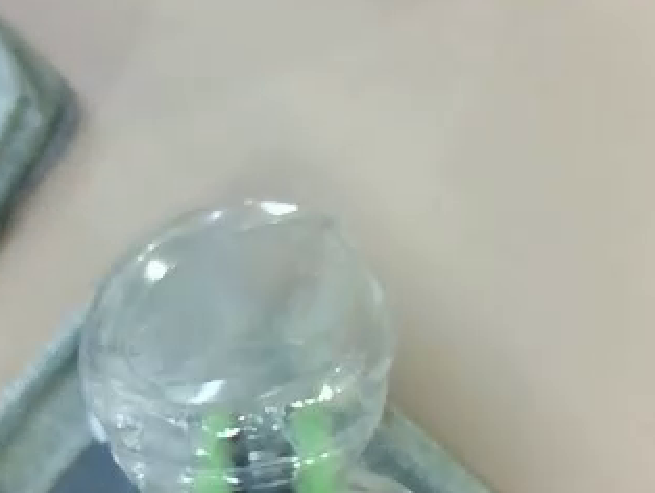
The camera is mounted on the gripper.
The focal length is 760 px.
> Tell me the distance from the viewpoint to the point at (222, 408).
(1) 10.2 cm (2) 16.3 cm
(1) 10.2 cm
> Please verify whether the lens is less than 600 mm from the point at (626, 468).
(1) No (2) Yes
(2) Yes
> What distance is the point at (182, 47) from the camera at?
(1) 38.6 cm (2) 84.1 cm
(1) 38.6 cm
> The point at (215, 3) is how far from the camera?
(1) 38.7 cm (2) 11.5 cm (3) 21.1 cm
(1) 38.7 cm
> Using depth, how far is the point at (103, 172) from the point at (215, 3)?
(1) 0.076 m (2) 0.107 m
(2) 0.107 m
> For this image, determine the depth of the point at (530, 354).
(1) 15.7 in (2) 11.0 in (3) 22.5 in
(1) 15.7 in
